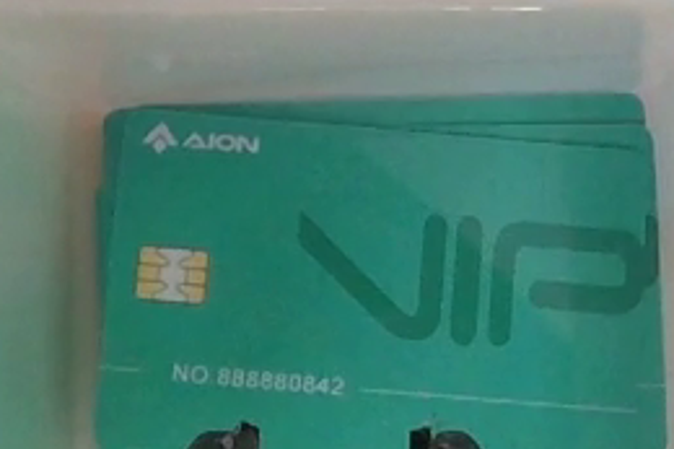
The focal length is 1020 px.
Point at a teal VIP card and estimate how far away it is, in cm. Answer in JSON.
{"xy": [343, 286], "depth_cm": 16.3}
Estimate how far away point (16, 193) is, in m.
0.142
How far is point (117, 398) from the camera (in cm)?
16.1
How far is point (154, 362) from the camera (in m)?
0.161
